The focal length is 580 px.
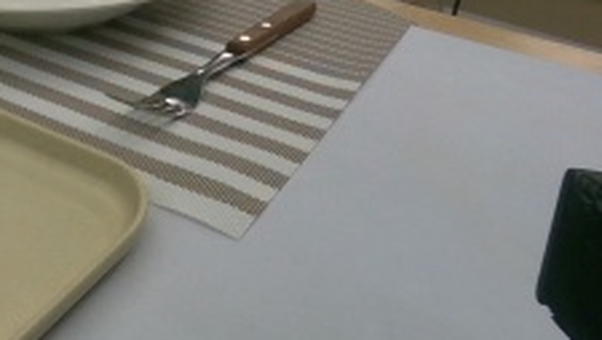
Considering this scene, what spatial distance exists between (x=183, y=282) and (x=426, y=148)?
0.148 meters

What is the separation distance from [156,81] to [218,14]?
106 mm

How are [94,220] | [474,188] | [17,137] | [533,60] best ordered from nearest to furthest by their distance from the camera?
[94,220], [17,137], [474,188], [533,60]

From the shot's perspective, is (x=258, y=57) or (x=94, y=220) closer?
(x=94, y=220)

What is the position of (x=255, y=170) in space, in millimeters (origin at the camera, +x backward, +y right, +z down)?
(-260, -21, 0)

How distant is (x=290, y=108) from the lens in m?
0.309

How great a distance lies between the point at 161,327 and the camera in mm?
182

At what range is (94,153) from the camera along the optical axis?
22.7 cm

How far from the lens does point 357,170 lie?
0.274m

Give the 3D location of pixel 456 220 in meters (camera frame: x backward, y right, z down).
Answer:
(-0.254, 0.063, 0.022)

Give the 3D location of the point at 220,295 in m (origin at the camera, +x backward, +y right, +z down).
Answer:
(-0.198, -0.028, 0.044)

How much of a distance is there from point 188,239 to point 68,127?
9.3 cm

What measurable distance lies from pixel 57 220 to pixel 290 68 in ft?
0.595

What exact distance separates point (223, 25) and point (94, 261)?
0.239 m

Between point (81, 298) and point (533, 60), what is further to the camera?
point (533, 60)

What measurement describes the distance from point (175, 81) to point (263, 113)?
5.1 cm

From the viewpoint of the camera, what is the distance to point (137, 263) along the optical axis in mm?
204

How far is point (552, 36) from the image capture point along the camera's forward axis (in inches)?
57.84

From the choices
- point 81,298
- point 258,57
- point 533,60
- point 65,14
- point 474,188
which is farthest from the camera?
point 533,60

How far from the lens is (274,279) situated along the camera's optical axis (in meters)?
0.209

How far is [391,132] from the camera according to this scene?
0.305 metres

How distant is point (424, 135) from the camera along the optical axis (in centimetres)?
30.7

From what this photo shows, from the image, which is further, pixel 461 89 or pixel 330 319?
pixel 461 89
